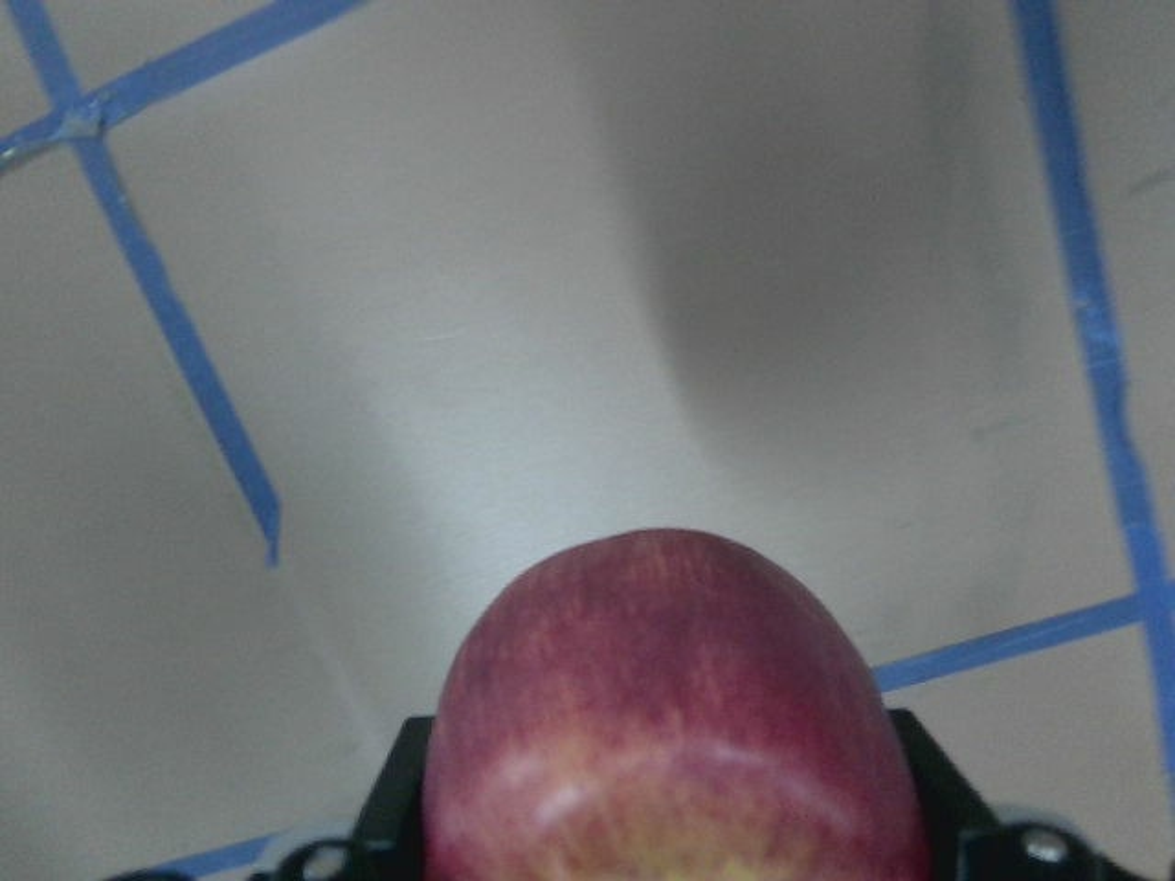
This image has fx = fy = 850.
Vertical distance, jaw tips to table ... 102 millimeters
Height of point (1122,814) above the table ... 0 millimeters
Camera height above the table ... 238 millimeters
